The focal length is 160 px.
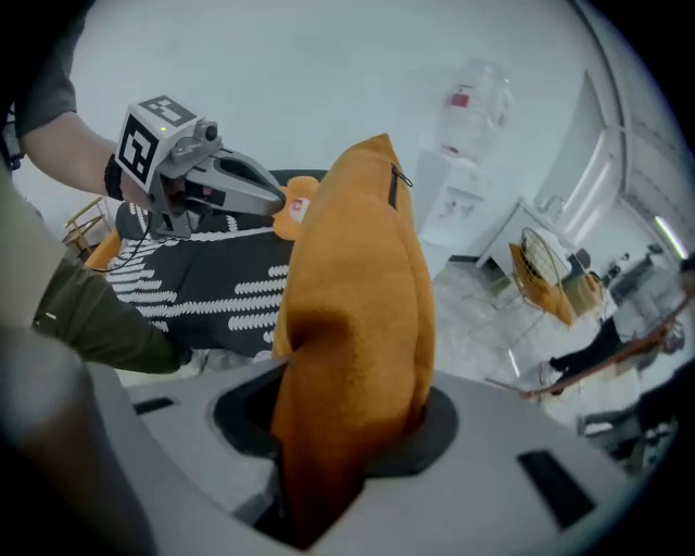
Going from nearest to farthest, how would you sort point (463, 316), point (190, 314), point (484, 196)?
point (190, 314), point (484, 196), point (463, 316)

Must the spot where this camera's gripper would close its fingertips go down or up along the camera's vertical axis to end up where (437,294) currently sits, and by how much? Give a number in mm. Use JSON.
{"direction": "down", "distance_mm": 78}

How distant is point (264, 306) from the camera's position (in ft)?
1.71

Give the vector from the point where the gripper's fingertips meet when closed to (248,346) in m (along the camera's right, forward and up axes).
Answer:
(-0.302, 0.379, -0.179)

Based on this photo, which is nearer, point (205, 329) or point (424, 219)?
point (205, 329)

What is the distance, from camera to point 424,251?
856 mm

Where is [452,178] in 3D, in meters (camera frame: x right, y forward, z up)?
(0.455, 0.535, 0.405)

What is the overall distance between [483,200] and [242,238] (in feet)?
3.86

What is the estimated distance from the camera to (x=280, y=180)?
0.68 metres

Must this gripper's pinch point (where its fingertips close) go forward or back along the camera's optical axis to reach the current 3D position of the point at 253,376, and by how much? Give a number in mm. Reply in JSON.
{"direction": "back", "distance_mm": 38}

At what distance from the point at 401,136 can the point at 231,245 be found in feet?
3.14

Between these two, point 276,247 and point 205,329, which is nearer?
point 205,329

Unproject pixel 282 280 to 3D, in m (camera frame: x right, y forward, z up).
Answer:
(-0.214, 0.591, -0.011)

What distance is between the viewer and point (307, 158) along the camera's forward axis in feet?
2.19

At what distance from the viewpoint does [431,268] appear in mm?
985

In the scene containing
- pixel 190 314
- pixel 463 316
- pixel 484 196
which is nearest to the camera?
pixel 190 314

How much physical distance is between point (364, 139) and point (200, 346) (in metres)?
1.09

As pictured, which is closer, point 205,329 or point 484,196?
point 205,329

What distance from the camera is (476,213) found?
653 mm

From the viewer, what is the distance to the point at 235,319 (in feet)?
1.59

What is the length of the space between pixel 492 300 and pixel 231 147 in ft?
6.99

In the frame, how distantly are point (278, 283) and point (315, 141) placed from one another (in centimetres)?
64.9

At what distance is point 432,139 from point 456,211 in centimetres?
39.0

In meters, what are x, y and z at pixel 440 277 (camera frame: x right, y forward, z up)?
(0.846, 1.270, 0.002)

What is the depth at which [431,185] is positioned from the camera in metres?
0.64

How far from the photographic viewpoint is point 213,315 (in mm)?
476

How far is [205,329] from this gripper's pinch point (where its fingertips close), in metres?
0.59
